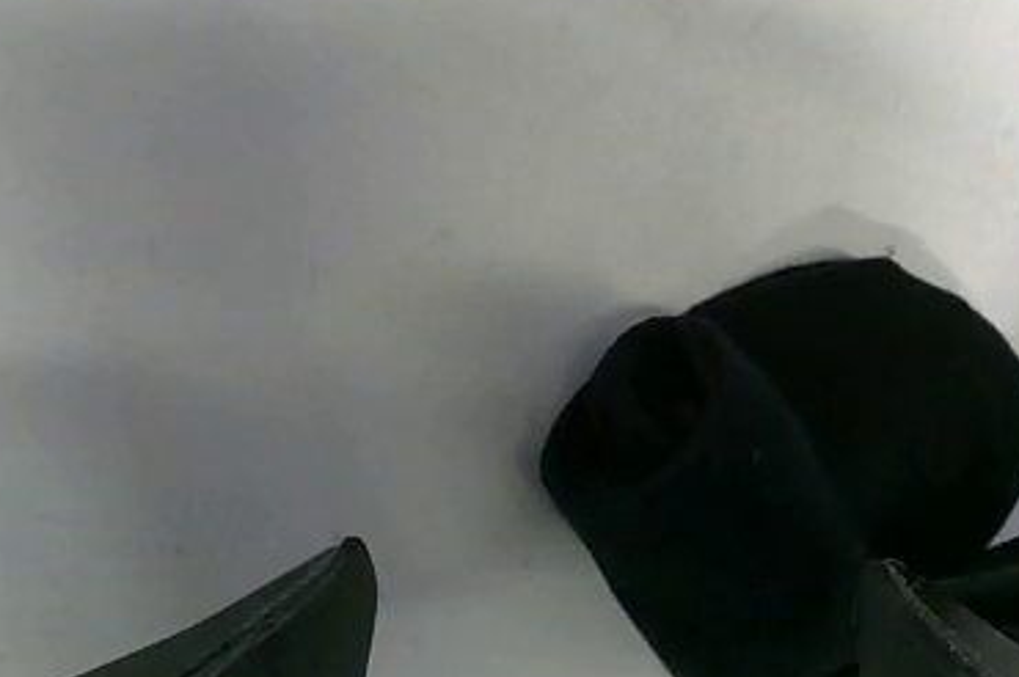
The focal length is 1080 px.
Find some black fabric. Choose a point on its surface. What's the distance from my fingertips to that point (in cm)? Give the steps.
Where the fingertips would meet: pixel (614, 578), depth ≈ 14.9 cm
Black fabric: pixel (805, 427), depth ≈ 18.0 cm
Forward = object depth − fingertip depth = 18.0 − 14.9 = 3.1 cm
Right of the fingertips ≈ 3.1 cm
Down from the fingertips ≈ -2.1 cm
Total distance = √(forward² + right² + down²) = √(3.1² + 3.1² + (-2.1)²) = 4.9 cm
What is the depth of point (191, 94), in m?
0.131
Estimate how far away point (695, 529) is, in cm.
17.1
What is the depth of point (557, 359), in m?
0.174
